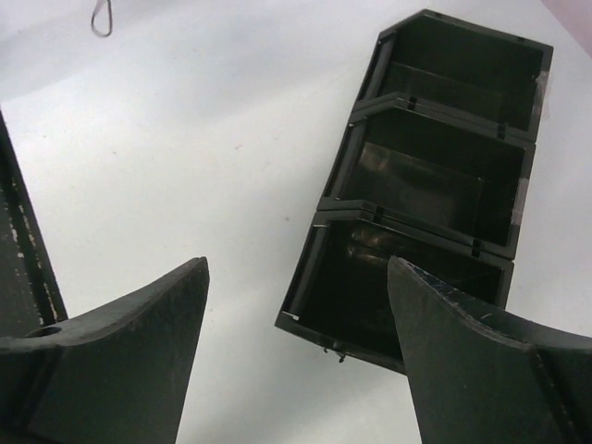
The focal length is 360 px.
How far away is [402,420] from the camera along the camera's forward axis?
34.6 centimetres

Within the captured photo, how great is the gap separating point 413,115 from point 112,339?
13.48 inches

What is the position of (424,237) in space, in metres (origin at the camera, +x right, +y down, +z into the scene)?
(0.108, 0.011, 0.314)

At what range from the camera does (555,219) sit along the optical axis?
15.97 inches

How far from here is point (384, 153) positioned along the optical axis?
1.381ft

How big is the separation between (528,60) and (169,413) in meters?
0.46

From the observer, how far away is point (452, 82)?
450 millimetres

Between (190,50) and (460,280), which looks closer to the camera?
(460,280)

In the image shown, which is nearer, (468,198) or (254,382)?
(254,382)

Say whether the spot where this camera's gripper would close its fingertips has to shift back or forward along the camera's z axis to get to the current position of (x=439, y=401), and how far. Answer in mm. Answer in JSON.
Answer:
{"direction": "back", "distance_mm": 54}

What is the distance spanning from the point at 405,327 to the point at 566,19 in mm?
568

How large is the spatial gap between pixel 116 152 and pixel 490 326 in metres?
0.44

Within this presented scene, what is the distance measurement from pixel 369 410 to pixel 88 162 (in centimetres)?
40.8

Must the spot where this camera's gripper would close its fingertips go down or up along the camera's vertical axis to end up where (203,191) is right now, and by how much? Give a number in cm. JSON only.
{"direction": "up", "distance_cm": 5.3}

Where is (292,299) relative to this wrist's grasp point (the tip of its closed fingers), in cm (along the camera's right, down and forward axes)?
(-0.6, 5.4, 19.2)

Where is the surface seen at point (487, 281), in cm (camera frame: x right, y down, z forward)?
(16.6, 5.0, 31.7)

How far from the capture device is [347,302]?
0.38 metres

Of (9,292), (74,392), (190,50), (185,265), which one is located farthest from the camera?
(190,50)

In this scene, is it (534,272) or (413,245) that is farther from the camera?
(534,272)

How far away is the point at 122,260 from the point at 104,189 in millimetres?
87

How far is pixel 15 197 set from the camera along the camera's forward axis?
1.327 feet

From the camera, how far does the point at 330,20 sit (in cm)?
47.7

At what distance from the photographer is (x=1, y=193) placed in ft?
1.31

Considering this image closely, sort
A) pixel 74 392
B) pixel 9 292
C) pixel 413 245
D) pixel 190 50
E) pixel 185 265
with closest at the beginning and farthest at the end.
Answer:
pixel 74 392
pixel 185 265
pixel 413 245
pixel 9 292
pixel 190 50

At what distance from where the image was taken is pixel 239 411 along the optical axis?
347mm

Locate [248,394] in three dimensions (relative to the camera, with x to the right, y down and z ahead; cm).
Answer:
(-5.0, 16.6, 35.1)

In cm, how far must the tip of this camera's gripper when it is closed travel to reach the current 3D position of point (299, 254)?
24.1
